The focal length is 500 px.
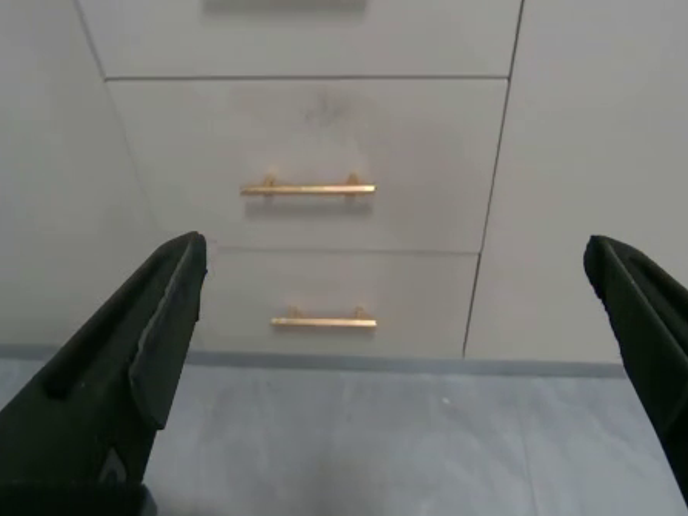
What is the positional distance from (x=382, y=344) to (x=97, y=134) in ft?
1.741

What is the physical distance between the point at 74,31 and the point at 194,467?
24.87 inches

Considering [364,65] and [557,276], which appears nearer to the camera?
[364,65]

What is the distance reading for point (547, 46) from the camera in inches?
20.03

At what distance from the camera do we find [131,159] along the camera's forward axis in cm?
62.7

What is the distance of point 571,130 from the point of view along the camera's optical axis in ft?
1.886

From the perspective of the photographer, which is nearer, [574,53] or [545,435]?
[574,53]

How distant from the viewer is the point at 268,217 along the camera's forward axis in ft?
2.232

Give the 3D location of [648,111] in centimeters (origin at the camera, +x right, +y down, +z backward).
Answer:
(34.6, -16.6, -55.4)

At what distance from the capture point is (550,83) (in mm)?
537

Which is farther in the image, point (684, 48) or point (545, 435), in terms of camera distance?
point (545, 435)

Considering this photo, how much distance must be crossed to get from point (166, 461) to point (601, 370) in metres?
0.740

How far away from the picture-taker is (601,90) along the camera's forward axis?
539 mm

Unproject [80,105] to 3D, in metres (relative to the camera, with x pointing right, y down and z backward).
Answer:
(-0.299, -0.174, -0.579)

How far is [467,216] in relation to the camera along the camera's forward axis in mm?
666

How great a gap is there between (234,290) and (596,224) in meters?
0.538

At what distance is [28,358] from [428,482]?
794 mm

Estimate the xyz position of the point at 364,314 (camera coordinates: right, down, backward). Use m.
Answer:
(0.032, 0.090, -0.803)

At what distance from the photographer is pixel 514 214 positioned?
665 mm

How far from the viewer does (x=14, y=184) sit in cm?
67.3

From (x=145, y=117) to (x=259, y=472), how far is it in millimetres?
544
